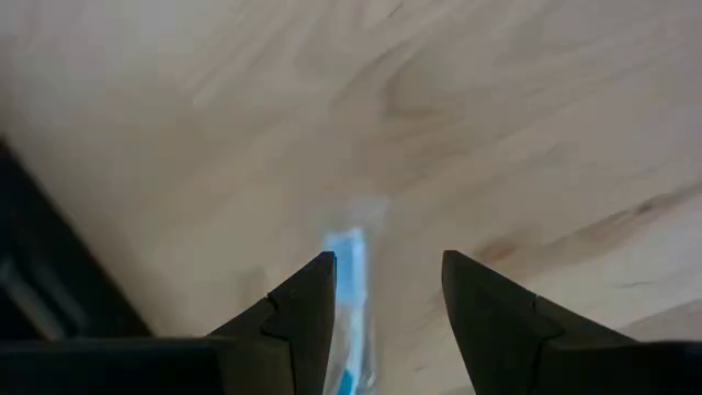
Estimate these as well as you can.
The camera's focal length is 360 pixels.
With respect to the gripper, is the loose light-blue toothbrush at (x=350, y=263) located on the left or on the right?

left

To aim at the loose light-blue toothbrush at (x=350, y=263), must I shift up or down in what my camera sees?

down

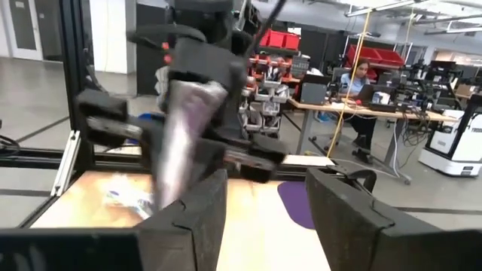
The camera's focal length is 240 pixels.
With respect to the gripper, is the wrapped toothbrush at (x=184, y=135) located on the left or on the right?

left

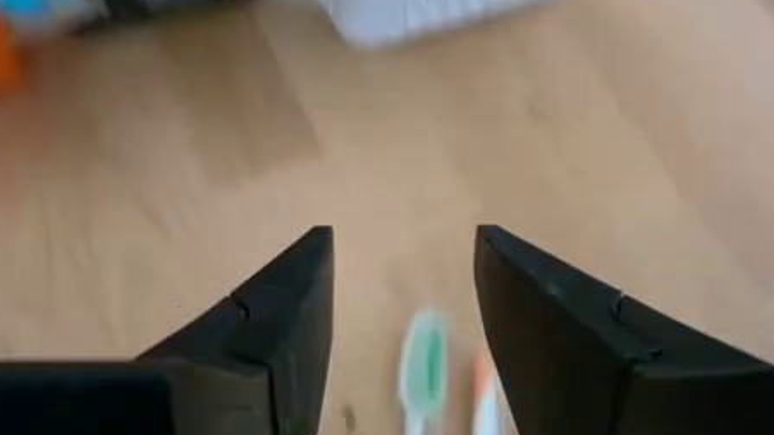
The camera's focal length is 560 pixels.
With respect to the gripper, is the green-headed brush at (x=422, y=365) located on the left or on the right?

right

